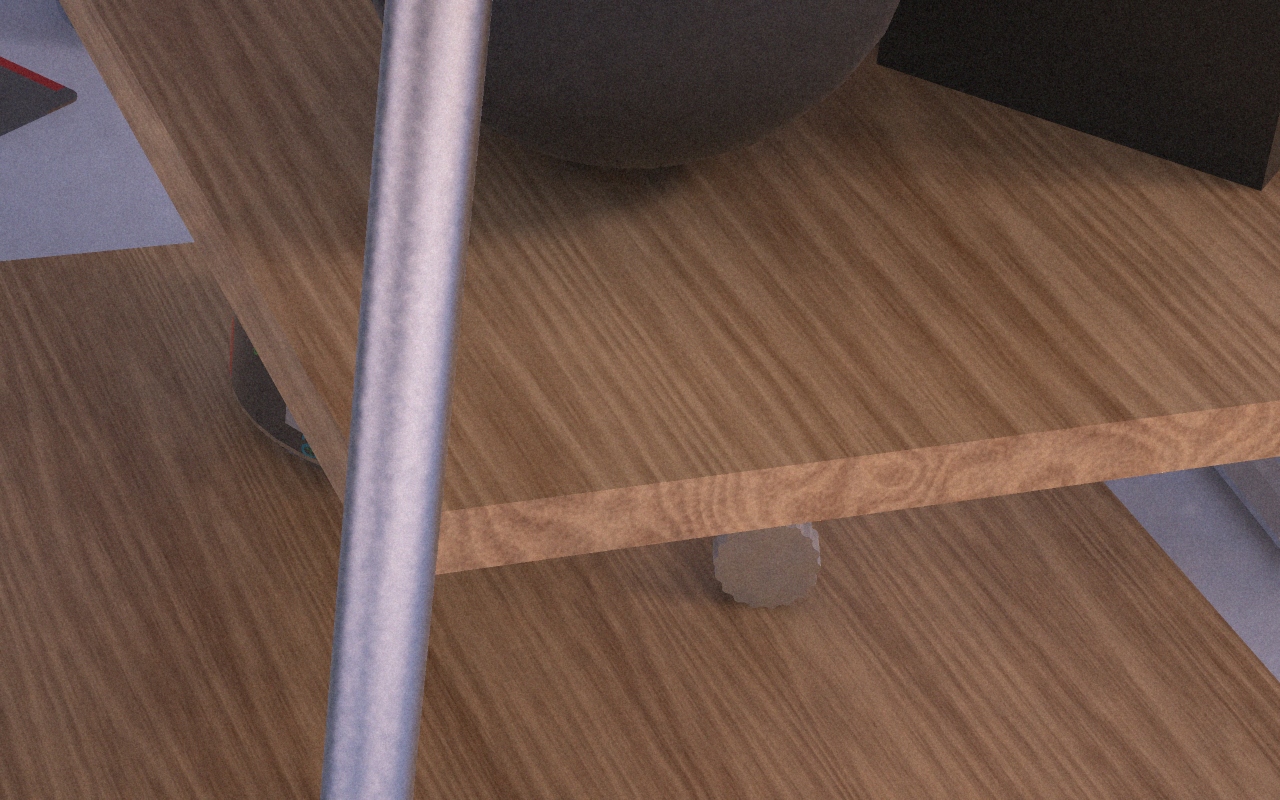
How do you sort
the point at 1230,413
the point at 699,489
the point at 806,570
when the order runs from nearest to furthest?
the point at 699,489 → the point at 1230,413 → the point at 806,570

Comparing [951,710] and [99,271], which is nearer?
[951,710]

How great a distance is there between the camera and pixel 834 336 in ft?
1.214

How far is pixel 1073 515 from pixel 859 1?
0.298m

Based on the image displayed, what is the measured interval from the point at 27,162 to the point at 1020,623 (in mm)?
251

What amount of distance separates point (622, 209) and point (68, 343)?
0.978 feet

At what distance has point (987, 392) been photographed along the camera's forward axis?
364 mm

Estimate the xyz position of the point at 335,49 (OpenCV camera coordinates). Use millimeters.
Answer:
(-37, -42, 414)

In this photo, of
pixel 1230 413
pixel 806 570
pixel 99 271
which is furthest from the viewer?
pixel 99 271

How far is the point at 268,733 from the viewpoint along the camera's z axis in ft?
1.871

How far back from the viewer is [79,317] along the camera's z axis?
2.213 feet

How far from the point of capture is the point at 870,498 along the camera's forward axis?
35.4 cm

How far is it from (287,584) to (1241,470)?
0.194 metres

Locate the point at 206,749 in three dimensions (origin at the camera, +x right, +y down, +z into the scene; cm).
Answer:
(-7.2, 5.8, 56.5)

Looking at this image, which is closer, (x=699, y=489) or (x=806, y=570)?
(x=699, y=489)

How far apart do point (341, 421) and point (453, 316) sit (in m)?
0.033

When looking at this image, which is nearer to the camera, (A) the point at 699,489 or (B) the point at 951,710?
(A) the point at 699,489

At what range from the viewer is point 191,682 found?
58.0 centimetres

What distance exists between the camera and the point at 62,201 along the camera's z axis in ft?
2.386

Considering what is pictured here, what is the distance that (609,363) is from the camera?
0.360 m

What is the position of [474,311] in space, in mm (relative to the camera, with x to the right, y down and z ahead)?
(-18, -9, 366)

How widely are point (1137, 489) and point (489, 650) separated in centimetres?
15.2

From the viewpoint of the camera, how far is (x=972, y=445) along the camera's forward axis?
355 mm
